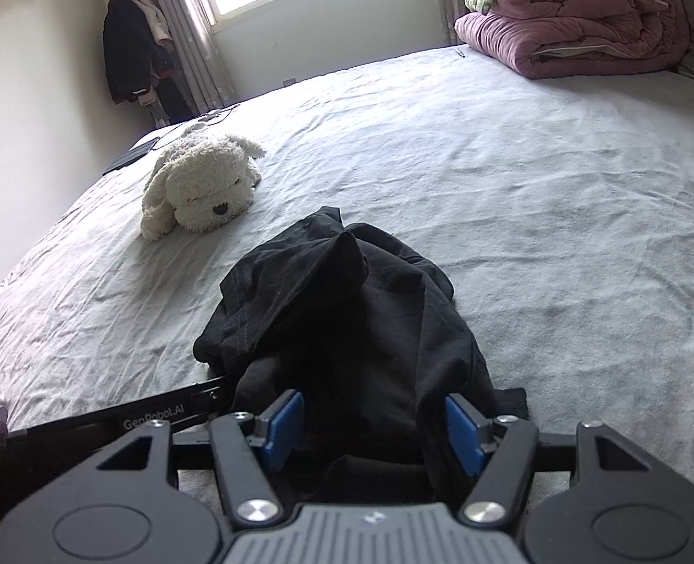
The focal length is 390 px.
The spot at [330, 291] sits 7.6 inches from the camera.
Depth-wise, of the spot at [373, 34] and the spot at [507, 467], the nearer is the spot at [507, 467].
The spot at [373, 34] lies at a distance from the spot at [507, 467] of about 100.3 inches.
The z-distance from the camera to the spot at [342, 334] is 7.6 inches.
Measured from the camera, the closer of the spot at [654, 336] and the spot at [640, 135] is the spot at [654, 336].
